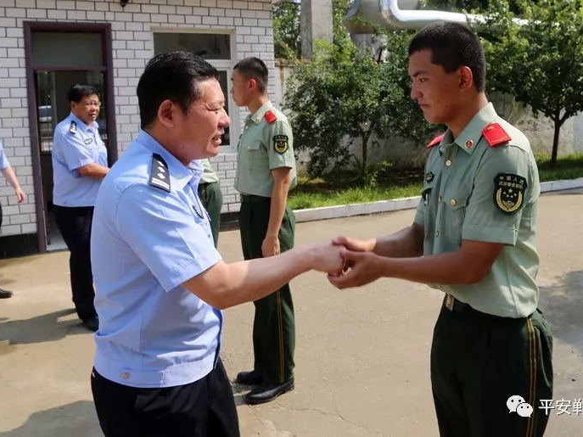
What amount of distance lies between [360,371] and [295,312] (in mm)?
1276

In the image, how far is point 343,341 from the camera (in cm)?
449

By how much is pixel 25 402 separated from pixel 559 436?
300 cm

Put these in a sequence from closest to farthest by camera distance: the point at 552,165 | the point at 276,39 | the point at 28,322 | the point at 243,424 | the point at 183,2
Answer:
the point at 243,424
the point at 28,322
the point at 183,2
the point at 552,165
the point at 276,39

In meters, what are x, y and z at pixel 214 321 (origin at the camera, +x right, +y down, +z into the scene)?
(-0.23, 0.31, 1.84)

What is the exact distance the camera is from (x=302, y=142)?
1067cm

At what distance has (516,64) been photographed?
12029 millimetres

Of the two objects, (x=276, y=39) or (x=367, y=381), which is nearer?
(x=367, y=381)

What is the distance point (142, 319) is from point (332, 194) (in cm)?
865

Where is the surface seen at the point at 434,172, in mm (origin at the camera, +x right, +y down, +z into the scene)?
(503, -162, 2174)

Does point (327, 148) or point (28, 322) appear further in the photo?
point (327, 148)

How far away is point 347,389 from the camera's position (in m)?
3.73

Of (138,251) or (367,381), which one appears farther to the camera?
(367,381)

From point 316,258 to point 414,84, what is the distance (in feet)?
2.18

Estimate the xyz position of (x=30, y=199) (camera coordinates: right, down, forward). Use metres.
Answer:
(-3.10, -0.22, 7.29)

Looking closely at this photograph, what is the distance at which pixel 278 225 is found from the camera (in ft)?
11.6

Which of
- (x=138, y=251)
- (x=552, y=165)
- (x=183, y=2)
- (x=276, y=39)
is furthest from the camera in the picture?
(x=276, y=39)

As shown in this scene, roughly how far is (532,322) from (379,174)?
10568 millimetres

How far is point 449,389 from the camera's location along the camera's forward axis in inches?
81.2

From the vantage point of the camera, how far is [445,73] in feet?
6.31

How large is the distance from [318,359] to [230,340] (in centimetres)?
76

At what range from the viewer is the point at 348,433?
3.23m

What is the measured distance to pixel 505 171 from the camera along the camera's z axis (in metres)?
1.80
